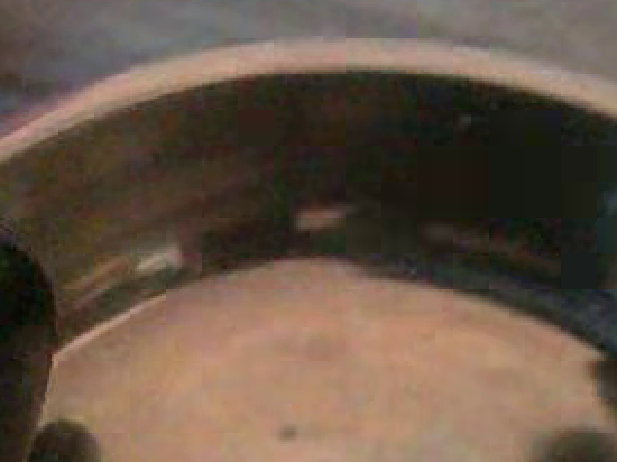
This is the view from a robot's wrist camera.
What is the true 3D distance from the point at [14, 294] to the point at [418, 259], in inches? 2.1 in
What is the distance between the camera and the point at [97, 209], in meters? 0.110 m
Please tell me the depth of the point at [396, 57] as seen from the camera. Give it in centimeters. 12.0 cm
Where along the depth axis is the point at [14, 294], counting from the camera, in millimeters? 86 mm
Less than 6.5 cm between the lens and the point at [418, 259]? Nope
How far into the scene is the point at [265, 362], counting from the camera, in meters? 0.113 m
